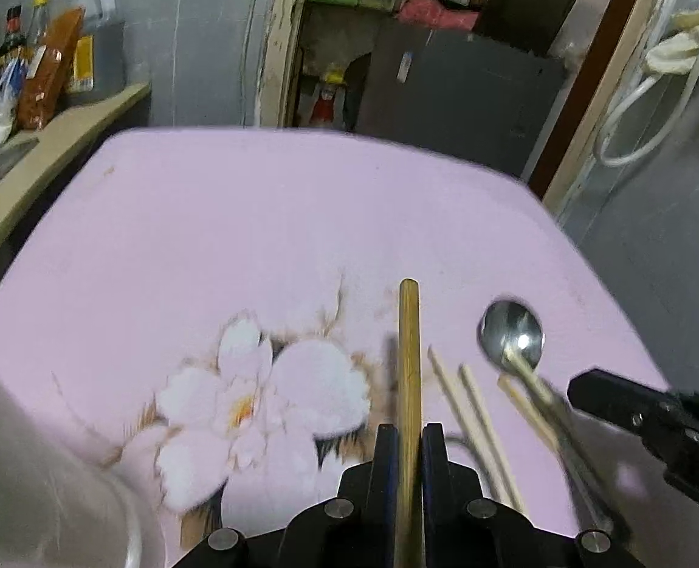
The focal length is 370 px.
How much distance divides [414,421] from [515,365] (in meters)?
0.095

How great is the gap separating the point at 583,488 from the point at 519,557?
0.409 ft

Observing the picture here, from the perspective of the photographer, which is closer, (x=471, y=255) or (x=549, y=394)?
(x=549, y=394)

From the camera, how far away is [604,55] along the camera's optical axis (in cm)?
61.0

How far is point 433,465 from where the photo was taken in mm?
91

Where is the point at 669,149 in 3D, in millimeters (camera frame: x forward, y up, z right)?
(578, 349, 700)

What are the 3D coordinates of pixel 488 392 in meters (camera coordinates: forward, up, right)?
(0.175, -0.055, 0.071)

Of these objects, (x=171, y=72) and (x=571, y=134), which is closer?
(x=171, y=72)

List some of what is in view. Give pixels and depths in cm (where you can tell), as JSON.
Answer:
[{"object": "single darker bamboo chopstick", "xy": [409, 354], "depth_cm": 14.0}, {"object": "pale cylindrical holder", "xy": [20, 478]}, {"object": "pink flowered tablecloth", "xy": [190, 221], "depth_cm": 23.6}]

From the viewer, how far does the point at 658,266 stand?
630 millimetres

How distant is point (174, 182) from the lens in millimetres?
267

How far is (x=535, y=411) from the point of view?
0.550 feet

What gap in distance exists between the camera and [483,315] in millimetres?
204

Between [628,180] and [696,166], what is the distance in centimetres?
20.8

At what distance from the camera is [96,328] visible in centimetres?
16.8

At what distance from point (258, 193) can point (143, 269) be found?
10.2 centimetres

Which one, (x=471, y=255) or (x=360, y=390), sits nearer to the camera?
(x=360, y=390)

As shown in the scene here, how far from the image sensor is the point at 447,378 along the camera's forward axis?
0.177 m
